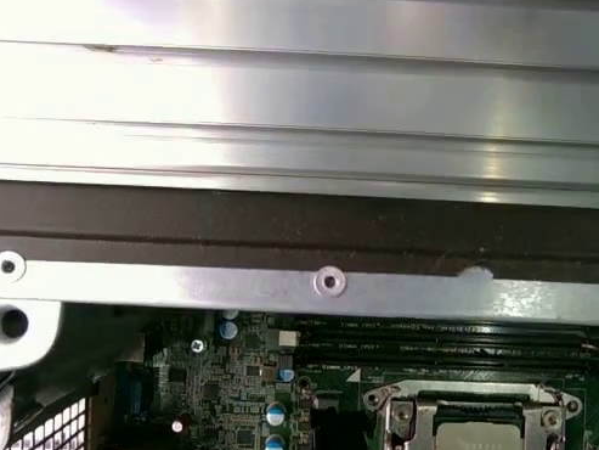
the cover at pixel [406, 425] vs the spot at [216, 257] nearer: The spot at [216, 257].
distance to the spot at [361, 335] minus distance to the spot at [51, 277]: 6 inches.
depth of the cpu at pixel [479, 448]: 8 inches.
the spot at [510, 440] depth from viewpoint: 8 inches.
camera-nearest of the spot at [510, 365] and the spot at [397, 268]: The spot at [397, 268].
